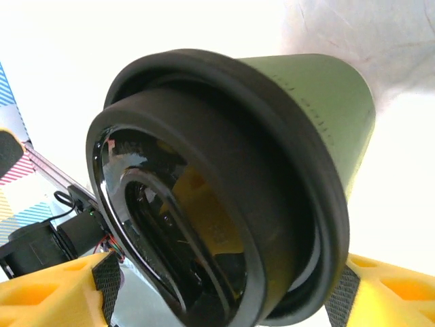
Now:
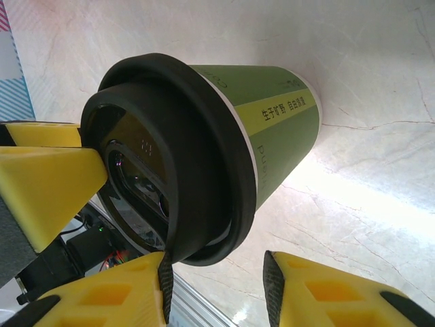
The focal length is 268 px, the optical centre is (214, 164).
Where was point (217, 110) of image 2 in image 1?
moved
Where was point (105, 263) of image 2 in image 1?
[98, 248]
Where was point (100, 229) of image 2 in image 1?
[91, 213]
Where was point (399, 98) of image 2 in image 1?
[397, 16]
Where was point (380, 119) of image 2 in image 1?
[374, 47]
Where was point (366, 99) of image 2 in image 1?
[357, 24]
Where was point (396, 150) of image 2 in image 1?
[394, 83]
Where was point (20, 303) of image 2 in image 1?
hidden
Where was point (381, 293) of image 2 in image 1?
on the gripper
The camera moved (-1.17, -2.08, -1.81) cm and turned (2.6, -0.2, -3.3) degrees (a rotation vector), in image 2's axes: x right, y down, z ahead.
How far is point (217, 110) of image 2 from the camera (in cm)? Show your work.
Match in image 1: it moved, so can't triangulate
Estimated depth ≈ 8.2 cm
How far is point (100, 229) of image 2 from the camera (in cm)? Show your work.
Match in image 1: (91, 213)
Lens distortion: small
With the camera's turn undone = (91, 213) rotated by (-2.6, 0.2, 3.3) degrees = (88, 218)
Disparity in x = 88 - 100 = -12 px
Pixels from centre = 88 - 214 = -126 px
Depth = (focal length · move right - pixels from centre · move ahead) / disparity = (268 · (-1.17) - (-126) · (-1.81)) / (-12) = (-313.56 - 228.06) / (-12) = -541.62 / (-12) = 45.1 cm
